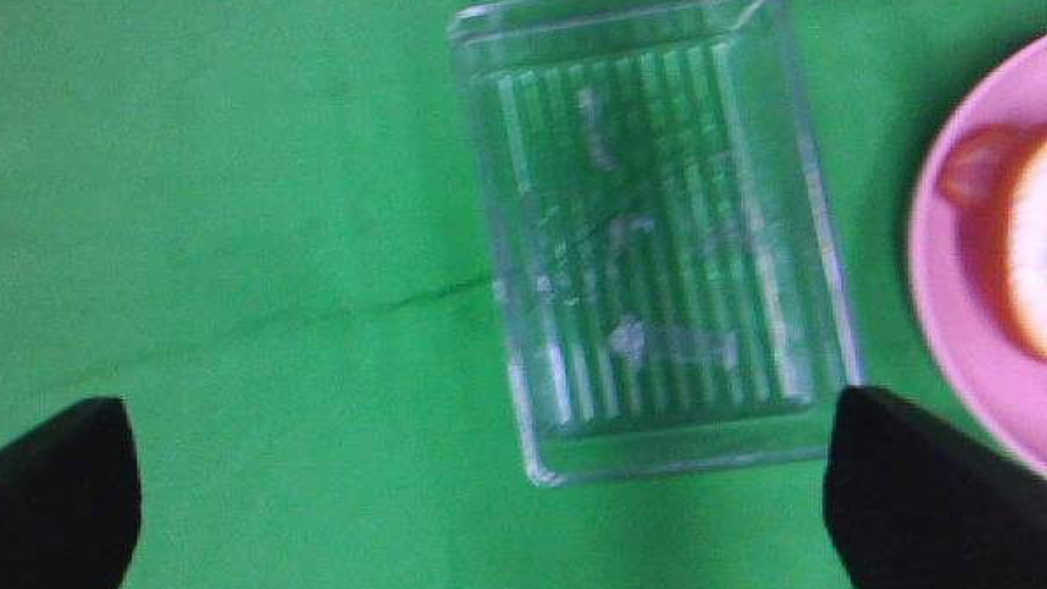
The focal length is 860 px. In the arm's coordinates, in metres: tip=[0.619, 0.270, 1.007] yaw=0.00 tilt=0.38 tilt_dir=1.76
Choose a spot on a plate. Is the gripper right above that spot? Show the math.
Plate: pixel (998, 378)
Where the gripper would land: (514, 301)
Gap right in the picture ≈ 0.203 m
Gap up in the picture ≈ -0.028 m
Picture right, in the arm's axes = (cos(yaw), sin(yaw)) = (cos(0.00), sin(0.00)) = (1.000, 0.000)
Picture up, in the arm's axes = (-sin(yaw), cos(yaw)) = (0.000, 1.000)
Move = gap right × picture right + gap up × picture up = 0.203 × (1.000, 0.000) + (-0.028) × (0.000, 1.000) = (0.203, -0.028) m
New position = tip + move = (0.619, 0.270) + (0.203, -0.028) = (0.822, 0.242) m
Distance to move = √(0.203² + (-0.028)²) = 0.205 m
Lined up (within 0.02 m)? 0.205 ≥ 0.02, so no
